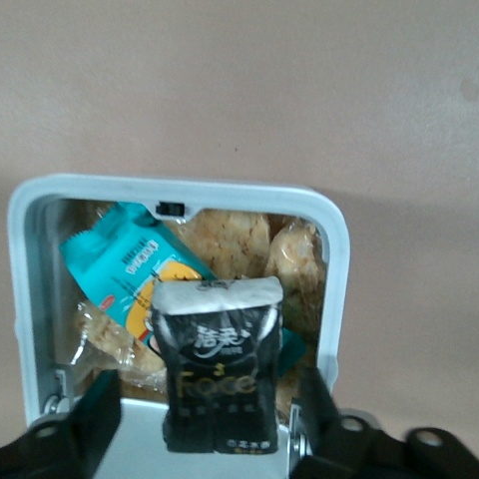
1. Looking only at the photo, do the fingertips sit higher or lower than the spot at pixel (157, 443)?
higher
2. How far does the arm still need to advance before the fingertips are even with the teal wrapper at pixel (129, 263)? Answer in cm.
1.6
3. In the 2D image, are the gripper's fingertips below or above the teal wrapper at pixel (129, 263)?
below
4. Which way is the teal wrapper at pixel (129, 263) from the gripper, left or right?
left
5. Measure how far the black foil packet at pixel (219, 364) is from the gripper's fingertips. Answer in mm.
18
